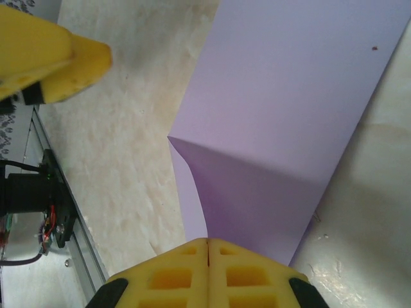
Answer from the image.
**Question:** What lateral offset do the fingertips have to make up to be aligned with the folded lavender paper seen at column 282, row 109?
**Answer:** right: 4.2 centimetres

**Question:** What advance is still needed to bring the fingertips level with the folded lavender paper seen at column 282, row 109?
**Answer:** 6.7 centimetres

